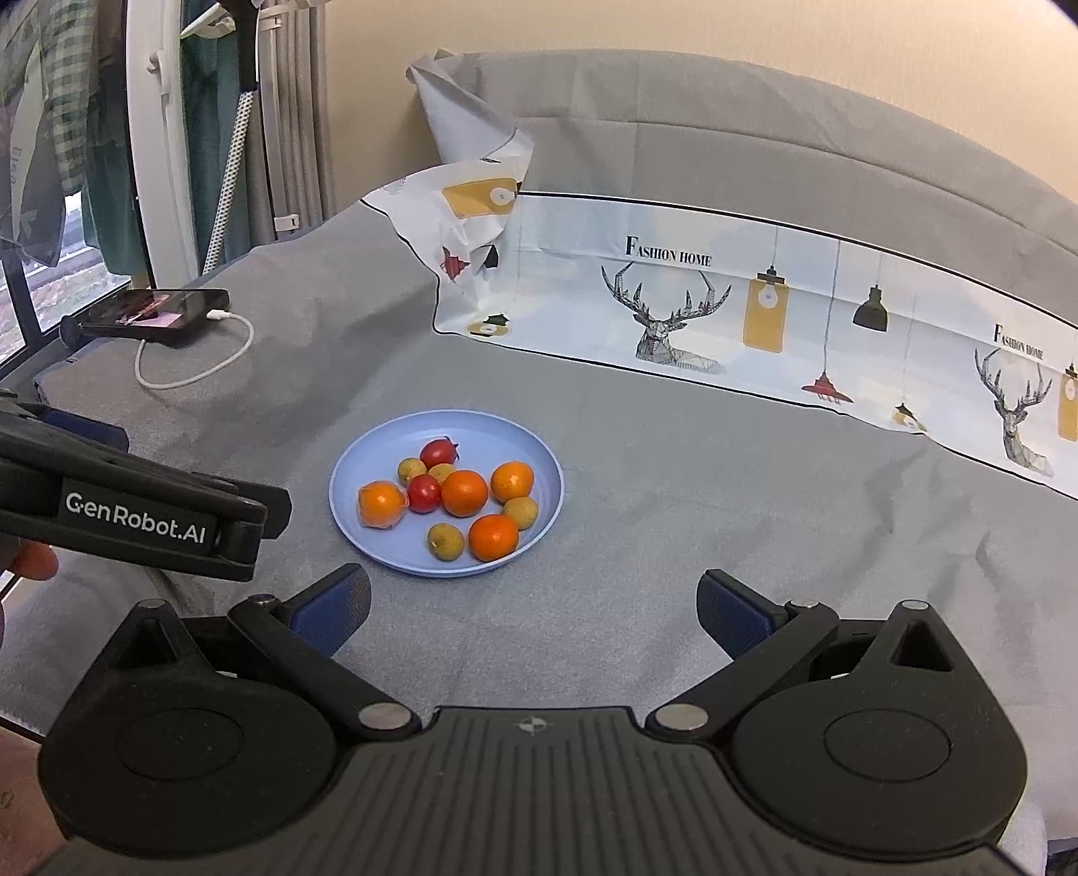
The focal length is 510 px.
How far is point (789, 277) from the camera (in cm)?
62.4
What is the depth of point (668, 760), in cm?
4.9
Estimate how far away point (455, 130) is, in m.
0.655
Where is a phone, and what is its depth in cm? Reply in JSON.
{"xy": [147, 315], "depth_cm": 33.0}
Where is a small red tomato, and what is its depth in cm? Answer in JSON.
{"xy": [424, 490], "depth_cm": 39.7}
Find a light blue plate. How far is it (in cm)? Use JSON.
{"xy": [488, 439], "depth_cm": 47.8}
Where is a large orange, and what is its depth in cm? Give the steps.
Position in the image: (465, 488)
Endpoints: (441, 493), (488, 493)
Span in the image = 488 - 441 = 47 px
True span: about 3.7 cm
Distance = focal length * true span / span in the image = 510 * 3.7 / 47 = 40.1 cm
